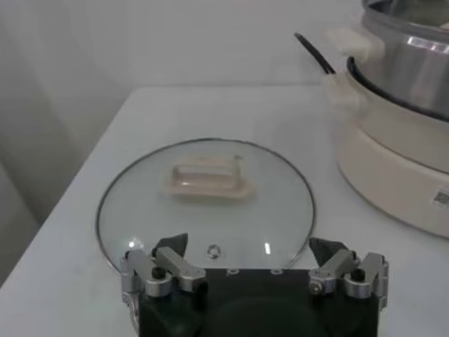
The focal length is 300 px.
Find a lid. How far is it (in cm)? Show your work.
Pixel: (206, 214)
Edge pixels: (99, 206), (314, 201)
Size in pixels = √((314 − 99)² + (206 − 201)²) = 215 px
Physical size ≈ 28.6 cm
Depth = focal length × physical size / size in pixels = 300 × 28.6 / 215 = 39.9 cm
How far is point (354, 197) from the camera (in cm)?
41.1
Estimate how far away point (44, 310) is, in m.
0.300
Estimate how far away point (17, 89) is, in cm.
69.6
